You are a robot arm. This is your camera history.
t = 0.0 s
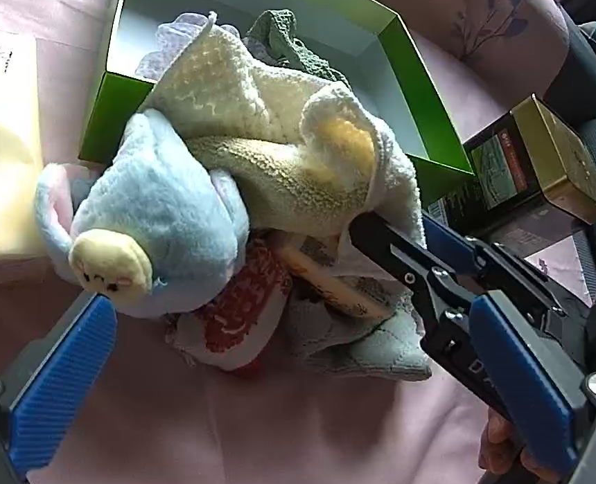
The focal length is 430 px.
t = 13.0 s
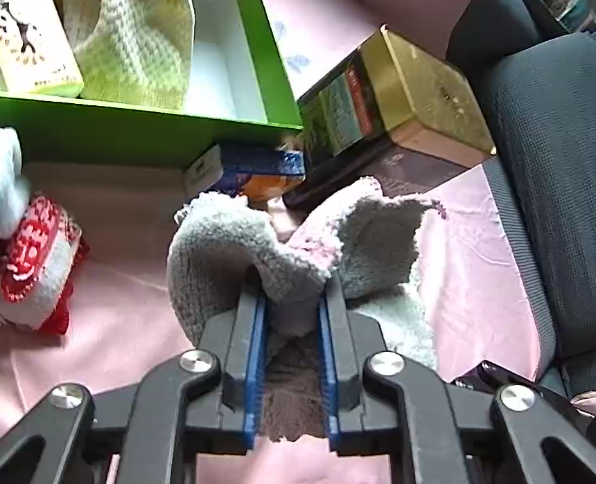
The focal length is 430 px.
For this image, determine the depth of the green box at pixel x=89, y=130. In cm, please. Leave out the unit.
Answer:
21.4
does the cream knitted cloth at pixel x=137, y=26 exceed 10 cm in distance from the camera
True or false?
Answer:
True.
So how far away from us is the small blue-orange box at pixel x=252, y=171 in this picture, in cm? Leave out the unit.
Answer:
27.6
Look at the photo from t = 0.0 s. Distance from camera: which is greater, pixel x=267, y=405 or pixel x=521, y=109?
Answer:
pixel x=521, y=109
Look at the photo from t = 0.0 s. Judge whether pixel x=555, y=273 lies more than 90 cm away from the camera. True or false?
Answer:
False.
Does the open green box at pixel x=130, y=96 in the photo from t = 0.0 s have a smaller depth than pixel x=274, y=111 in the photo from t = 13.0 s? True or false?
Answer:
True.
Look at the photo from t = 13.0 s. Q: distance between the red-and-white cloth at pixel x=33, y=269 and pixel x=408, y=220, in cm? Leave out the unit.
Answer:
17.3
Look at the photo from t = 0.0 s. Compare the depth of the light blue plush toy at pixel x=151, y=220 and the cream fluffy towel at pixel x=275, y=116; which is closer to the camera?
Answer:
light blue plush toy
